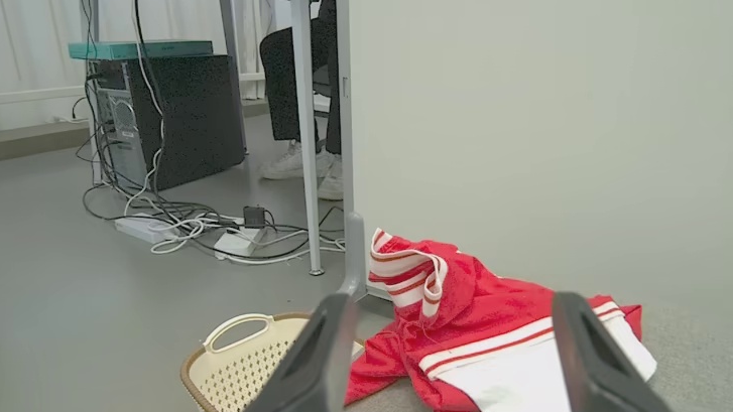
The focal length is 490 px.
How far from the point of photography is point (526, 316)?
344mm

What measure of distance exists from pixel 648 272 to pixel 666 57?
32.5cm

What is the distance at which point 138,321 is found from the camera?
3.941ft

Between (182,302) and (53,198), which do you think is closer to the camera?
(182,302)

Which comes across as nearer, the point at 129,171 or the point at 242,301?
the point at 242,301

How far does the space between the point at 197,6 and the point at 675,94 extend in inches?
101.25

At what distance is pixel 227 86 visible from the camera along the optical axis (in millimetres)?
2261

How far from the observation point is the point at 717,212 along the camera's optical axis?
650mm

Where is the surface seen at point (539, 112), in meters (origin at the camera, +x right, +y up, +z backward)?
(0.275, 0.151, -0.777)

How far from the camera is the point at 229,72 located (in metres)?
2.264

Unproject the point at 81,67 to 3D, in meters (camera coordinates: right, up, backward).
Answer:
(-1.310, 0.633, -2.690)

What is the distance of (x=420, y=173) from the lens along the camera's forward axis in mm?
933

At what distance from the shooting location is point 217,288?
1.333 m

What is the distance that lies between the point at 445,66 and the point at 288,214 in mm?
1067

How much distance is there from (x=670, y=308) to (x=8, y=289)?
1507mm

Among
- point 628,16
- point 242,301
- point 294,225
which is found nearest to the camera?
point 628,16

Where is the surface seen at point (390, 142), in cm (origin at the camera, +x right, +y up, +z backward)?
(5.0, 11.6, -95.4)

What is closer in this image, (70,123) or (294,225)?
(294,225)

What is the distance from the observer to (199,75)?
82.49 inches

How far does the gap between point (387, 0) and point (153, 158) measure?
129.8cm

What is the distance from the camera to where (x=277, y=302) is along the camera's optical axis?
1.226 meters

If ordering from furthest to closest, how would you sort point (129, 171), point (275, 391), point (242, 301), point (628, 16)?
point (129, 171)
point (242, 301)
point (628, 16)
point (275, 391)

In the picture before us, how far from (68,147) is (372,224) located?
2.215 m
